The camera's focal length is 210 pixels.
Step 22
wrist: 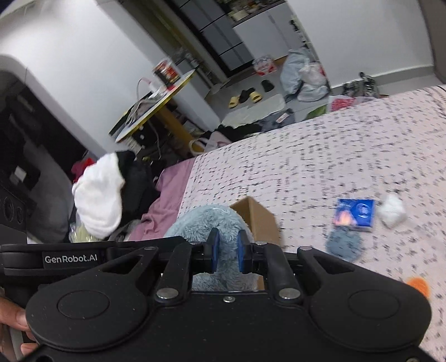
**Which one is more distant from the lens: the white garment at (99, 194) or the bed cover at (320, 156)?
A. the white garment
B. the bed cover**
A.

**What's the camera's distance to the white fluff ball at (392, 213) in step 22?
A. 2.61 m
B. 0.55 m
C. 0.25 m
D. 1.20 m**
C.

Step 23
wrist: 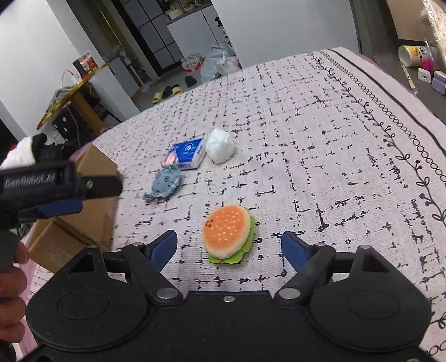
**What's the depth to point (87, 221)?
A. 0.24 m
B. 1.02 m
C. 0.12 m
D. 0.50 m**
A.

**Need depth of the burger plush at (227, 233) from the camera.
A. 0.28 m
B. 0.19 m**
B.

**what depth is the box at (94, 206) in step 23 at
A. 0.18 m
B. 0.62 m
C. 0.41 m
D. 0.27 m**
D.

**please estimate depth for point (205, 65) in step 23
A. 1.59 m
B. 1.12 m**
A.

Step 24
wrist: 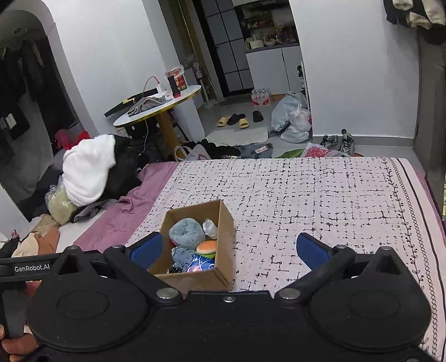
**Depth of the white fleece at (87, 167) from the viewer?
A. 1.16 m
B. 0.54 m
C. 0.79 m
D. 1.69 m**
C.

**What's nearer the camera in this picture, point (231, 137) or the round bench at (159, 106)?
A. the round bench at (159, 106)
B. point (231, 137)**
A.

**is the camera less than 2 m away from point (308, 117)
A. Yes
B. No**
A.

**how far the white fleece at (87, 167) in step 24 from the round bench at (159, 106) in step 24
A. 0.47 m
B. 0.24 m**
A.

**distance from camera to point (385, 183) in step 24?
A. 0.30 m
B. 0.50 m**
B.

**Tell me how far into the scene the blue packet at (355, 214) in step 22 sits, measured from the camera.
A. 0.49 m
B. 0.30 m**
B.

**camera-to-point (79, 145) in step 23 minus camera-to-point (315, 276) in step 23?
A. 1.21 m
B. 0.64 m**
A.

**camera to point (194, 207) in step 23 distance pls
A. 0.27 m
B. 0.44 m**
A.

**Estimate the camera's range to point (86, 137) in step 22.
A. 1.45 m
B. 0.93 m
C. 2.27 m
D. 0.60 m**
A.

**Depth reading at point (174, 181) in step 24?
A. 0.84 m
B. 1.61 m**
A.

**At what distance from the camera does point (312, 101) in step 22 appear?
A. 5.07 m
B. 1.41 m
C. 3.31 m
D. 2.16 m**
B.

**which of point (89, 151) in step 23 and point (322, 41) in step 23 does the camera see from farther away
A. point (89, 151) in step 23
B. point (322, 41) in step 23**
B.

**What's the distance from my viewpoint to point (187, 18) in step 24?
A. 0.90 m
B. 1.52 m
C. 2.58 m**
C.

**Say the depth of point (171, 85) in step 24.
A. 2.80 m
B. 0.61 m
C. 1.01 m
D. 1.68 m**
C.

